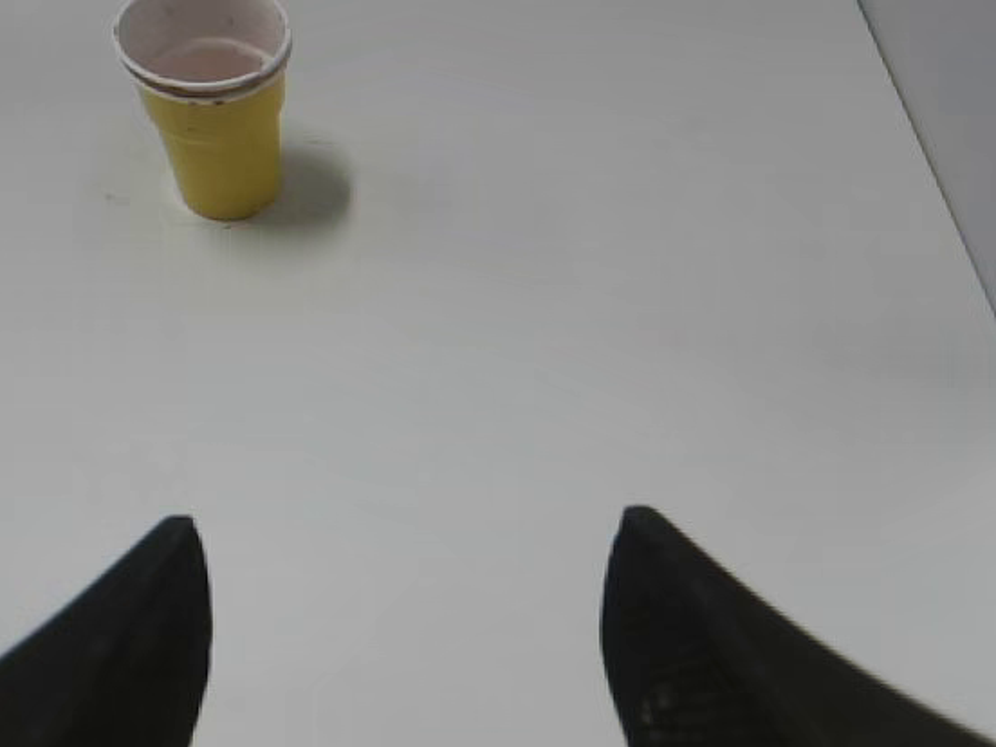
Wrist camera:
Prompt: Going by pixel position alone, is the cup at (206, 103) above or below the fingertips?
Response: above

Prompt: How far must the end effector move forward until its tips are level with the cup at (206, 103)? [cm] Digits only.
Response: 26.3

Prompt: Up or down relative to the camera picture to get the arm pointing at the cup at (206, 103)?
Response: up

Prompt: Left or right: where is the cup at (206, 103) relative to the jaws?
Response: left

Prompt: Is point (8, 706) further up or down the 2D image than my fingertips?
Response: down

